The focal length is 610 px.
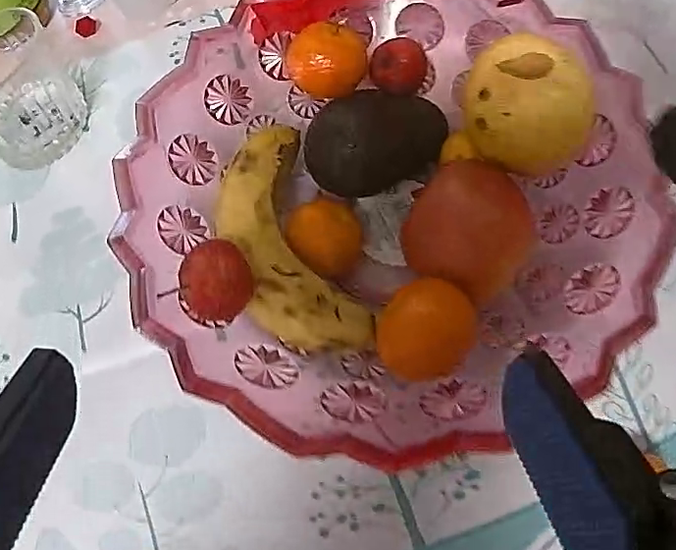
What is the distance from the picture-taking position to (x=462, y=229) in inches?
10.47

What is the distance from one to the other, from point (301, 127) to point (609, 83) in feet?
0.586

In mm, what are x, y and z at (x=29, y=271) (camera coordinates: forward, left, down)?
(347, 194, 2)

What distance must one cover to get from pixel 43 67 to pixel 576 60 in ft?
1.019

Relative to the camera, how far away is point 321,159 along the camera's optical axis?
307 mm

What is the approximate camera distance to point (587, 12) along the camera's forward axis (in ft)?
1.259

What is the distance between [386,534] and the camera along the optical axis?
27.6 centimetres

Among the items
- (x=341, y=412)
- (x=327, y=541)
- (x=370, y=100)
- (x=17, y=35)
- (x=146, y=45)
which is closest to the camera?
(x=341, y=412)

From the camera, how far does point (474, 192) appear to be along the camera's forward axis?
267 millimetres

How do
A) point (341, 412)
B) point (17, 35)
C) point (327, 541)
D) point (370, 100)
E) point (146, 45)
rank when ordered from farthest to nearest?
point (146, 45)
point (17, 35)
point (370, 100)
point (327, 541)
point (341, 412)

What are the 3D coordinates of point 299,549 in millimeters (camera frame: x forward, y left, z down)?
(277, 16, 136)

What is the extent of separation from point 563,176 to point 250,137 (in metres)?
0.172

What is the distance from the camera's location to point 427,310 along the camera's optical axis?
0.252m

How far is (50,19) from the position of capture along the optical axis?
0.435 m

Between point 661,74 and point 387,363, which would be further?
point 661,74

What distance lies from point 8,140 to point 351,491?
0.977ft

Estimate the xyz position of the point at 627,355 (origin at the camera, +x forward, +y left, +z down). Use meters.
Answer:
(0.296, -0.155, 0.046)

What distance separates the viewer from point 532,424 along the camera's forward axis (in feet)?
0.349

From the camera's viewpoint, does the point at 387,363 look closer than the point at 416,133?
Yes

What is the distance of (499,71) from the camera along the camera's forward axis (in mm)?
270

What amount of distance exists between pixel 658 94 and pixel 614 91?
10.3 centimetres

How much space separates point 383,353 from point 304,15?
20.3 centimetres

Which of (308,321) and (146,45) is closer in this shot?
(308,321)
